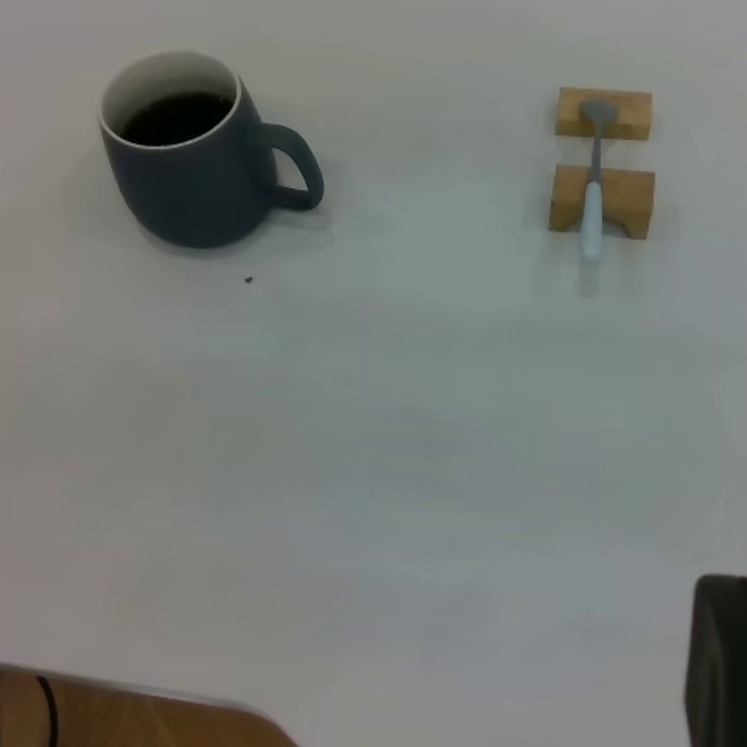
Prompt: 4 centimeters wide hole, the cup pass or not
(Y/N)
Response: N.

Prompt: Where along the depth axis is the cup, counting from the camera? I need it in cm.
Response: Approx. 54.3 centimeters.

